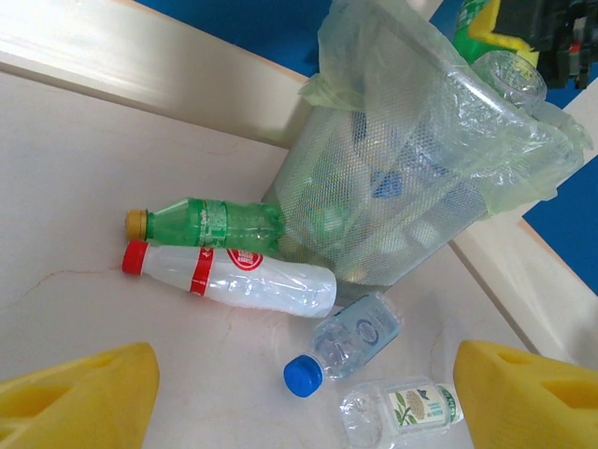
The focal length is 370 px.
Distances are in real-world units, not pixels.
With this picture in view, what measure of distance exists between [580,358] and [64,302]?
0.784 meters

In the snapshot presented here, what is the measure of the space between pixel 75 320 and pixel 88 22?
1.252 feet

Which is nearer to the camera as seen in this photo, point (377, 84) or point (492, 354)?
point (492, 354)

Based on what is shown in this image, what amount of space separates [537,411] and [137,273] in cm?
32.1

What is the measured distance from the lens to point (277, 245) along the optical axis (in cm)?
41.9

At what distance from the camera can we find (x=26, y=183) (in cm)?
34.5

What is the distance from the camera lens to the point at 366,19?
32.1 centimetres

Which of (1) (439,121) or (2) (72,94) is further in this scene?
(2) (72,94)

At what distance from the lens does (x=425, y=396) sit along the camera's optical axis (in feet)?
1.108

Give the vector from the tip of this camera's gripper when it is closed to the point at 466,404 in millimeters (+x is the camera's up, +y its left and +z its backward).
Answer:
(-9, -39, 6)

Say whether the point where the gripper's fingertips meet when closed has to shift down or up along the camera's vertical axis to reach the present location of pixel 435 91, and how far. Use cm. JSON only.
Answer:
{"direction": "up", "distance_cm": 13.7}

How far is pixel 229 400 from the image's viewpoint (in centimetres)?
30.2

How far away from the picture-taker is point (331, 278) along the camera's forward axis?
1.245 ft

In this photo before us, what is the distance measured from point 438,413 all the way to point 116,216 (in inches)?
14.35

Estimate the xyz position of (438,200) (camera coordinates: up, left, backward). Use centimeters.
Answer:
(2.2, -13.1, -34.5)

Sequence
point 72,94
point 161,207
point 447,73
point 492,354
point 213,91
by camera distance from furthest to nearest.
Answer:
1. point 213,91
2. point 72,94
3. point 161,207
4. point 447,73
5. point 492,354

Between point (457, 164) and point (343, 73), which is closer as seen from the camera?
point (457, 164)

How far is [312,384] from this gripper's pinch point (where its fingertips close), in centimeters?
23.5

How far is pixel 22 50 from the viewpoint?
45.4 centimetres

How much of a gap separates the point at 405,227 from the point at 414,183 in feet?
0.175

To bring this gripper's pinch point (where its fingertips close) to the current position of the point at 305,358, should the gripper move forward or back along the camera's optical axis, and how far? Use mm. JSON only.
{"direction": "forward", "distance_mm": 230}

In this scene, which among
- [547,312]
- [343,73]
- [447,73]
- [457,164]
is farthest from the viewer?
[547,312]

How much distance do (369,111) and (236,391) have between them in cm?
27.0

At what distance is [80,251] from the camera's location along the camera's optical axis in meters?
0.326

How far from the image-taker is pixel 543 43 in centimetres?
30.8

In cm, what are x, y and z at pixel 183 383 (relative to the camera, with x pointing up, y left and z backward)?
(-12.7, 9.3, -29.3)

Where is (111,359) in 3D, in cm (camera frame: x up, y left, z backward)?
(-3.0, 4.2, -8.1)
